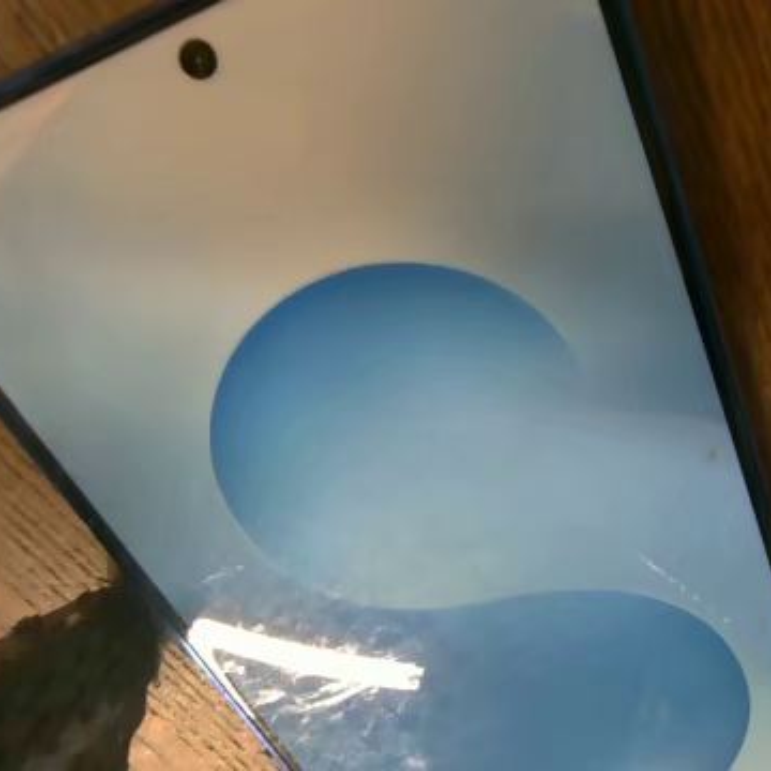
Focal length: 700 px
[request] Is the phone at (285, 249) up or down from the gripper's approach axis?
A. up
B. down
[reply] A
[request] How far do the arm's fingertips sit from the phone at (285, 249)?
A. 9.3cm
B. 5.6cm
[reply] B
